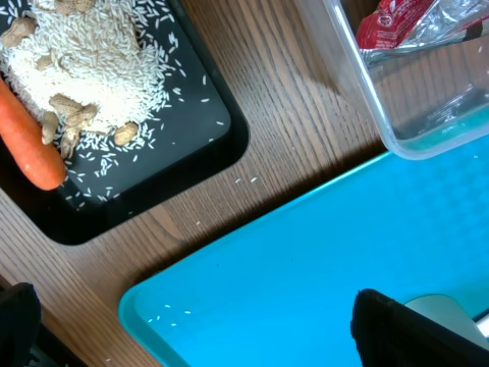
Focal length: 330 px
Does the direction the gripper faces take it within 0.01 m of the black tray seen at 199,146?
nope
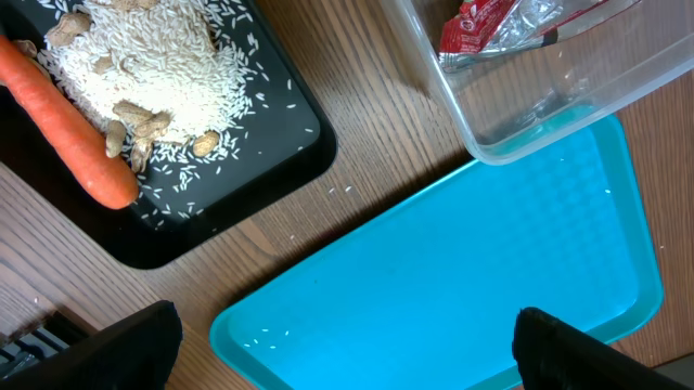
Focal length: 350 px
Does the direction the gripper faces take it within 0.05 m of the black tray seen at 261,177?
nope
